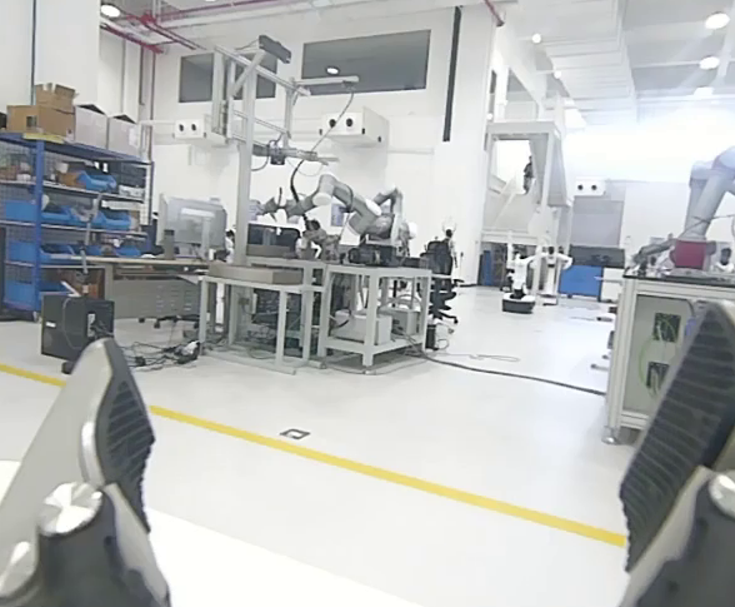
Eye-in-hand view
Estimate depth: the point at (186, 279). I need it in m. 4.48 m
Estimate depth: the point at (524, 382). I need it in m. 4.24 m
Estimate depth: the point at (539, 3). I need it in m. 5.33 m
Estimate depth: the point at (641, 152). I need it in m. 6.11 m
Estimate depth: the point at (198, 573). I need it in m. 0.52 m
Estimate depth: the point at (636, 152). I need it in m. 6.13 m
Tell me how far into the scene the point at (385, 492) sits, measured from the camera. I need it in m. 2.25 m
